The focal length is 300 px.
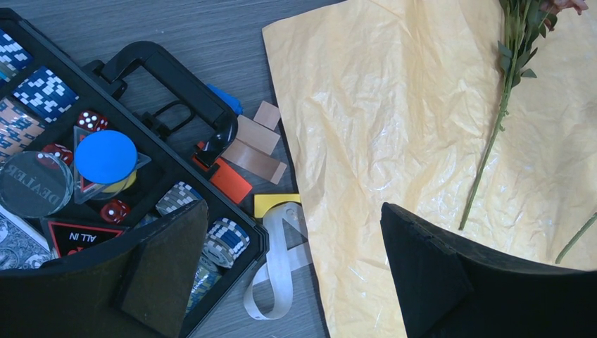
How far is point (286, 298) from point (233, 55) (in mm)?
283

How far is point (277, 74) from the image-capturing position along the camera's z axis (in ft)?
1.121

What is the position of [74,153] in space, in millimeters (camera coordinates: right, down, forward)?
(-199, -15, 267)

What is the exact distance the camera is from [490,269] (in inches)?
2.61

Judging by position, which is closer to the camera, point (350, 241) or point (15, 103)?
point (15, 103)

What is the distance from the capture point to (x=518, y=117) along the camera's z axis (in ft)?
1.333

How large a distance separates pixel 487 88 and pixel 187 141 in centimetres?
38.9

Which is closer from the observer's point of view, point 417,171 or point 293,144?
point 293,144

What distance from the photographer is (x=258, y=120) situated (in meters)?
0.331

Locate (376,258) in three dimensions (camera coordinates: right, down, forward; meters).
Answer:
(0.093, 0.106, 0.360)

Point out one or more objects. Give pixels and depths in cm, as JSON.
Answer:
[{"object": "beige ribbon", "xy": [279, 275], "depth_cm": 33.5}]

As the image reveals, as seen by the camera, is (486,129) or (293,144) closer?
(293,144)

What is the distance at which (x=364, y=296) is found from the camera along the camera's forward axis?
1.151 feet

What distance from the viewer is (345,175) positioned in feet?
1.133

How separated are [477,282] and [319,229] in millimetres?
269

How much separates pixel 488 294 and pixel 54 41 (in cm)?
43.2

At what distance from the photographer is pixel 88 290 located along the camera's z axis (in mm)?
65

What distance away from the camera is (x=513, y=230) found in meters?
0.394
